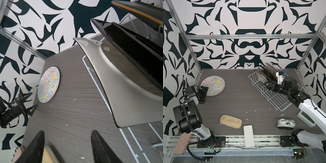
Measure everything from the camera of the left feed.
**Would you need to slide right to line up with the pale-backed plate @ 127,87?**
Yes

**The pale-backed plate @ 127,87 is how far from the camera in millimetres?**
130 mm

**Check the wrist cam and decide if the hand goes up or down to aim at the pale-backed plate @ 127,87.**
Up

